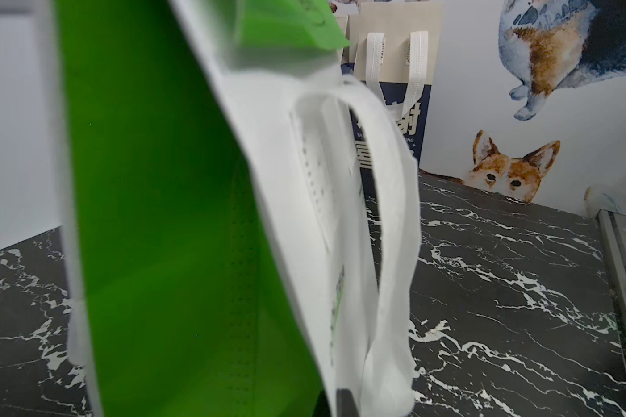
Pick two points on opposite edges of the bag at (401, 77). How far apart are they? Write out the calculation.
Actual size ≈ 12.0 cm
Opposite edges: (353, 71), (432, 82)
Size in the image = √((432 − 353)² + (82 − 71)²) = 80 px
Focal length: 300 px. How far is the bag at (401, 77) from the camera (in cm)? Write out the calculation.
Distance from the camera = focal length × actual size / size in the image = 300 × 12.0 / 80 = 45.0 cm
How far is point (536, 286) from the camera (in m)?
0.387
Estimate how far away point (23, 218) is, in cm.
42.1
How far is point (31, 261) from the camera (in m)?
0.366
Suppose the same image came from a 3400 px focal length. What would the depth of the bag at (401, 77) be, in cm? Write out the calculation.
Distance from the camera = focal length × actual size / size in the image = 3400 × 12.0 / 80 = 510.0 cm
